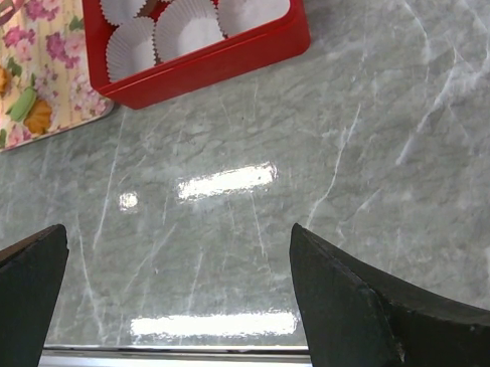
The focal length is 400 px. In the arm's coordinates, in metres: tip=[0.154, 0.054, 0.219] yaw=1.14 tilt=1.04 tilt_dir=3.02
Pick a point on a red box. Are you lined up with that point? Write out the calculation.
Red box: at (279, 40)
Where the gripper would land if it went straight down: (303, 228)
Error right in the image ≈ -0.008 m
Error up in the image ≈ 0.154 m
Image right, in the arm's axes = (cos(yaw), sin(yaw)) = (cos(1.14), sin(1.14)) = (0.418, 0.909)
Image up, in the arm's axes = (-sin(yaw), cos(yaw)) = (-0.909, 0.418)
Move = error right * image right + error up * image up = -0.008 * (0.418, 0.909) + 0.154 * (-0.909, 0.418) = (-0.143, 0.057) m
New position = tip + move = (0.154, 0.054) + (-0.143, 0.057) = (0.011, 0.111) m
Length of the move = sqrt((-0.143)^2 + 0.057^2) = 0.154 m
Lined up (within 0.02 m)? 0.154 >= 0.02, so no
